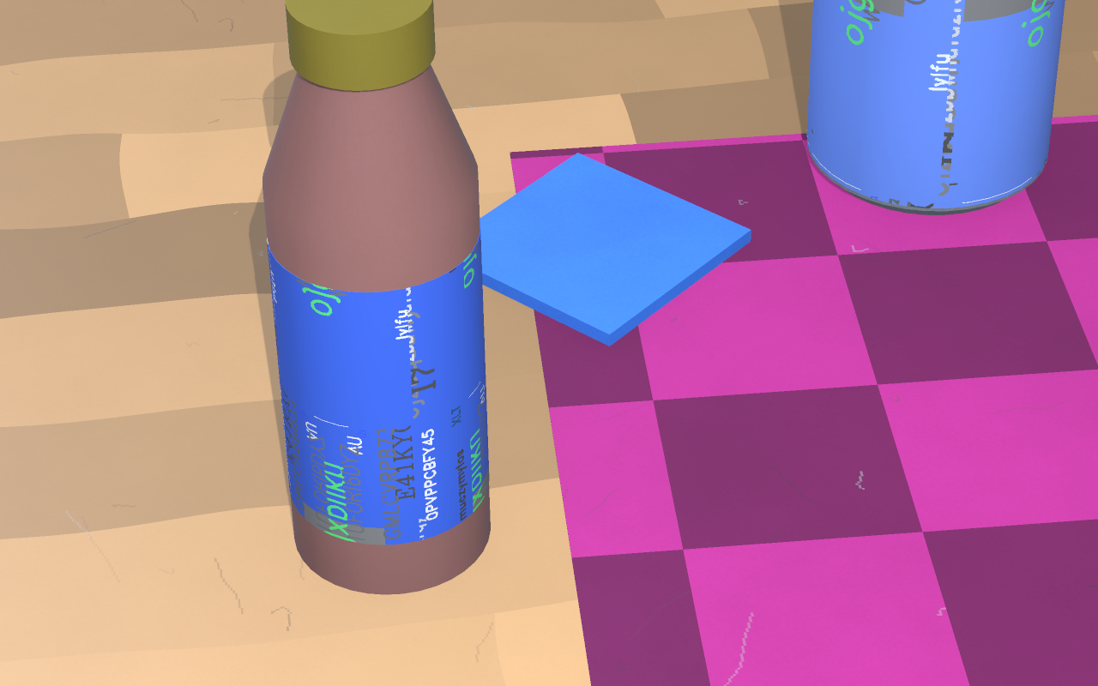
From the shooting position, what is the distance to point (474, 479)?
63.3cm

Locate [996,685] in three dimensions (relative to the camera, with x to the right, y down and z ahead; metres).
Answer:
(0.097, 0.074, 0.611)

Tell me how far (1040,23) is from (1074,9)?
0.395ft

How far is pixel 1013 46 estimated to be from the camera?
0.724 m

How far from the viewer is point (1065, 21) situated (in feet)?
2.741

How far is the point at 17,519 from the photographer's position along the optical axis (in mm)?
661

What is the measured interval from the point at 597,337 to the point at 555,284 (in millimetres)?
22

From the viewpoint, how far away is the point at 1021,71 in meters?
0.730

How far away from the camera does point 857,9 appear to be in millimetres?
724

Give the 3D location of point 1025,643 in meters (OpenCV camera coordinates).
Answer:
(0.105, 0.066, 0.622)

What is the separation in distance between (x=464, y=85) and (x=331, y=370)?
0.226 metres

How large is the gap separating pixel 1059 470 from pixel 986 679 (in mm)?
76

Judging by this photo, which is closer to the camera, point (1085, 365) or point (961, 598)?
point (961, 598)

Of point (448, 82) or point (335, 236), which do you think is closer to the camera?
point (335, 236)

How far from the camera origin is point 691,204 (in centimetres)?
75.4

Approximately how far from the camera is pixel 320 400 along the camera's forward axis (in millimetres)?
609

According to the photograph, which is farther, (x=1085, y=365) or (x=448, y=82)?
(x=448, y=82)

